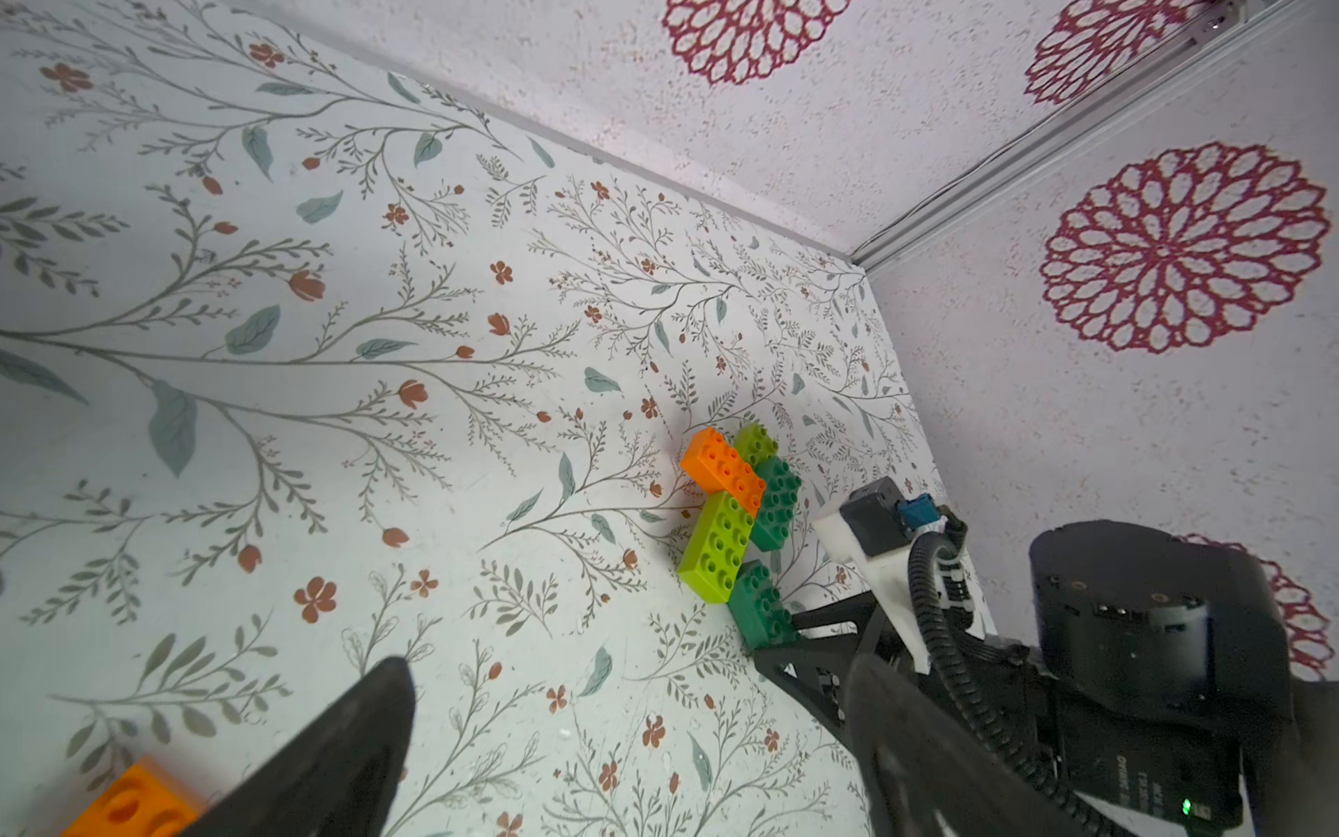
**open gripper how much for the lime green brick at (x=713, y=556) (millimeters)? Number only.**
39

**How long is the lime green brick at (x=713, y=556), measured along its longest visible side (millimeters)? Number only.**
67

